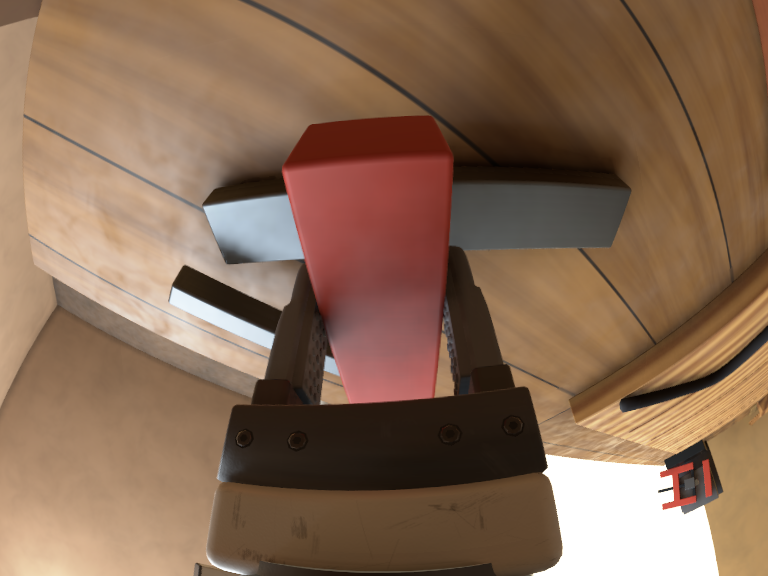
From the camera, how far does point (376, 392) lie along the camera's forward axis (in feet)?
0.47

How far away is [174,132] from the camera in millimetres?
134

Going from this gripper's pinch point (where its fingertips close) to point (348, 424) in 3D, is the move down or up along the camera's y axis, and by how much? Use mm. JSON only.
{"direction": "down", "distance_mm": 36}

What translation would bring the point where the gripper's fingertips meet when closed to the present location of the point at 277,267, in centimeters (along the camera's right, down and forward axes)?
(-6.4, -0.5, 6.7)

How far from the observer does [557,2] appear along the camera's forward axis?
94mm

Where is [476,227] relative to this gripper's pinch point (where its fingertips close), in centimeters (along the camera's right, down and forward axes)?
(4.5, -2.2, 2.7)

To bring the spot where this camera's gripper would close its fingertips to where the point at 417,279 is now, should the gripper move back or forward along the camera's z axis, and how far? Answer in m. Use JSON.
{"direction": "back", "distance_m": 0.034}

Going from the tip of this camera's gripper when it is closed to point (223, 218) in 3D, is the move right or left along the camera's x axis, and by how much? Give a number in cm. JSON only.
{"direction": "left", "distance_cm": 7.8}

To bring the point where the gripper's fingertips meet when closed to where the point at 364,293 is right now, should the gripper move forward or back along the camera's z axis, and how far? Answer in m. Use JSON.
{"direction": "back", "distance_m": 0.030}

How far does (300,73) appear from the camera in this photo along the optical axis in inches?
4.78

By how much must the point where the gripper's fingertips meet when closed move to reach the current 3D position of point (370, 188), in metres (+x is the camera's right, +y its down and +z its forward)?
(-0.003, -0.016, -0.054)

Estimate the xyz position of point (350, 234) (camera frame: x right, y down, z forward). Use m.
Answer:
(-0.009, -0.014, 0.085)

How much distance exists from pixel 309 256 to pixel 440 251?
0.116 feet

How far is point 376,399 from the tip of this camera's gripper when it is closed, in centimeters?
6.0

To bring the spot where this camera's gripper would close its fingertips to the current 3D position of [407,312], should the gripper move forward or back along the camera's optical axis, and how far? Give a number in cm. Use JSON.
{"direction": "back", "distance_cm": 2.4}

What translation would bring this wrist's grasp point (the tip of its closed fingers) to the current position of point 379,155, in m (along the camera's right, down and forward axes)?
(0.000, -0.022, -0.059)

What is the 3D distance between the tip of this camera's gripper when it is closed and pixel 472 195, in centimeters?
5.5

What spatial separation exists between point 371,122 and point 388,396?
11.0 centimetres

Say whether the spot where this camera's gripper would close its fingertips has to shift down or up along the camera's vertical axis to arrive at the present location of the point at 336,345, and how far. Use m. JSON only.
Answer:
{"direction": "down", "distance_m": 0.027}
